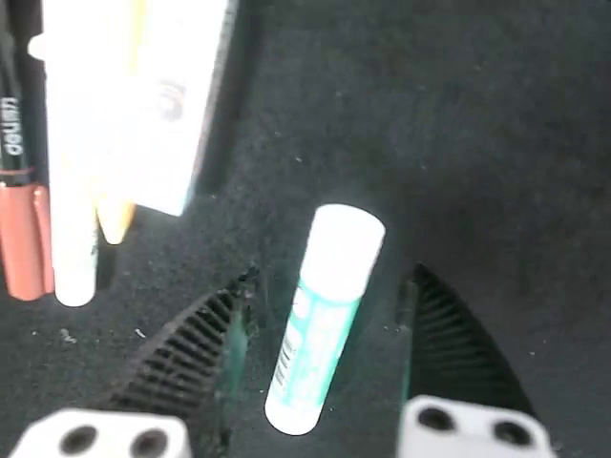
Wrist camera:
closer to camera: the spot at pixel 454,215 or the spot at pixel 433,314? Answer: The spot at pixel 433,314
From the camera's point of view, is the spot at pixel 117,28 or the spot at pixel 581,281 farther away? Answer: The spot at pixel 581,281
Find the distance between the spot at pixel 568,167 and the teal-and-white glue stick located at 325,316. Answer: Around 8.1 centimetres
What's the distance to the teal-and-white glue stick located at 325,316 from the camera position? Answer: Around 13.0 centimetres
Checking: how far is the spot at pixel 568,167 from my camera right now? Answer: Around 12.2 centimetres
